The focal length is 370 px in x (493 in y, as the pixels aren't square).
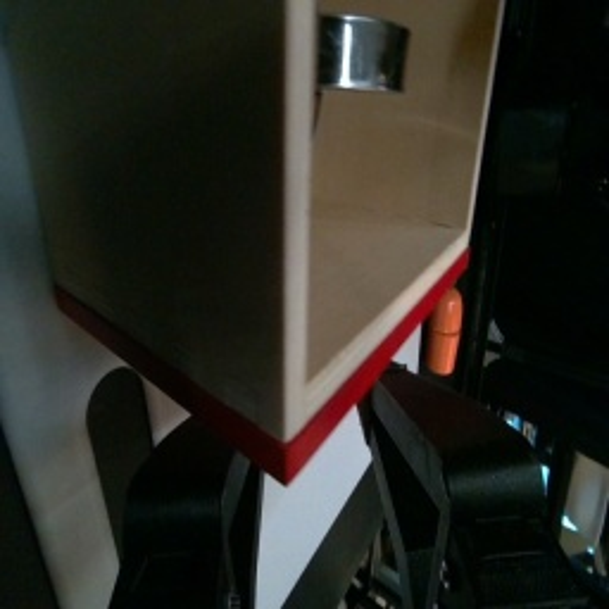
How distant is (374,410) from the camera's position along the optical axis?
4.58 inches

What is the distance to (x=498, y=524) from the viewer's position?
0.234ft

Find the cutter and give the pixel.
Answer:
(365, 48)

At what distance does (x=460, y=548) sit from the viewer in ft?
0.23

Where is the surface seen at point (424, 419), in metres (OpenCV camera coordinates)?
(0.028, 0.020, 0.086)

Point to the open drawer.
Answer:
(393, 262)

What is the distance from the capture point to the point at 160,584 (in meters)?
0.07

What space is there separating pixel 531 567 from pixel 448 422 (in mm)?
25

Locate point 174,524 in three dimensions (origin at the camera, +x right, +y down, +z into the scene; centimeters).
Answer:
(-2.4, 3.1, 7.0)

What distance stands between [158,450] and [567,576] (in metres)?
0.08

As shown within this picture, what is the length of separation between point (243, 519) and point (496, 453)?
68 mm

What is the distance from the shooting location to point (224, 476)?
74 millimetres

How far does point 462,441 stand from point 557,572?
0.02 metres

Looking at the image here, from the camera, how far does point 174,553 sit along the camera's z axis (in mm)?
70

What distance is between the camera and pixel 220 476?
0.242 ft

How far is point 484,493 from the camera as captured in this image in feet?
0.23

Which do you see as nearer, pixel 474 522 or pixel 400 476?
pixel 474 522
